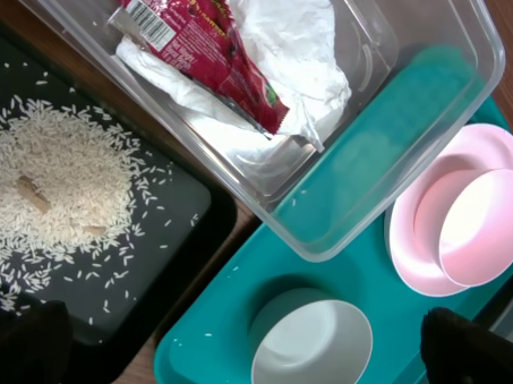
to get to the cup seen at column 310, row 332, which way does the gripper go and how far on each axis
6.4 cm to the right, 22.0 cm down, 20.2 cm forward
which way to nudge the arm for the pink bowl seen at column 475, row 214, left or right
Right
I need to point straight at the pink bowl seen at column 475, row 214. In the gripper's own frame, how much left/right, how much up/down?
24.5 cm to the right, 12.3 cm down
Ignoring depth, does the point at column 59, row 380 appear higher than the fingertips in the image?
No
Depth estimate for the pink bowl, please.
39.4 cm
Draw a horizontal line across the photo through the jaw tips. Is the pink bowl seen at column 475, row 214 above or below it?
Above
